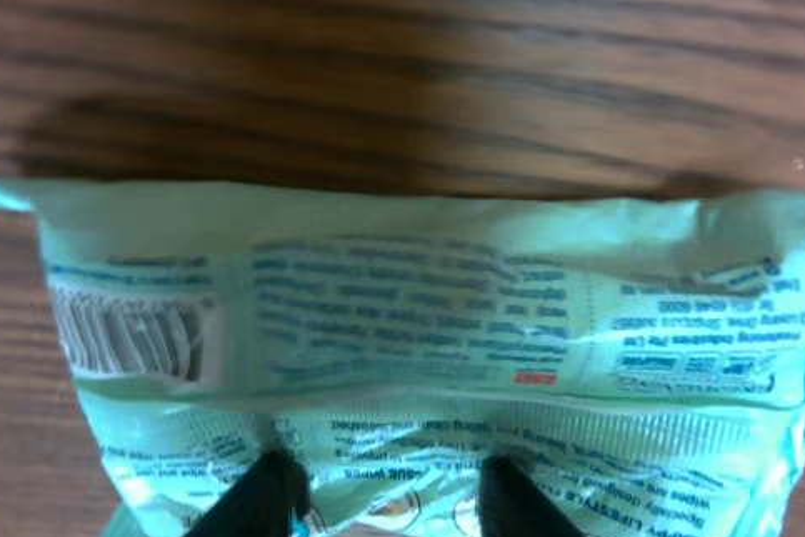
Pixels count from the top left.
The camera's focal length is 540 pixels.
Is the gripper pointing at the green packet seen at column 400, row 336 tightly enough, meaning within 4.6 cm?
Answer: yes
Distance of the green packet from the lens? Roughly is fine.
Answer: 9 cm
